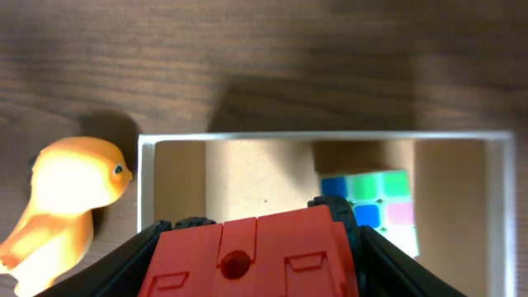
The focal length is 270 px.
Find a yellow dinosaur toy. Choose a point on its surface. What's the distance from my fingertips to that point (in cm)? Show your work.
Where the fingertips would meet: pixel (261, 245), depth ≈ 9.5 cm
Yellow dinosaur toy: pixel (81, 177), depth ≈ 20.6 cm
Forward = object depth - fingertip depth = 20.6 - 9.5 = 11.1 cm
Right of the fingertips ≈ -14.0 cm
Down from the fingertips ≈ -1.1 cm
Total distance = √(forward² + right² + down²) = √(11.1² + (-14.0)² + (-1.1)²) = 17.9 cm
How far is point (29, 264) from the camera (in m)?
0.206
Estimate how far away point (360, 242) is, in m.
0.078
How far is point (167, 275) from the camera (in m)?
0.067
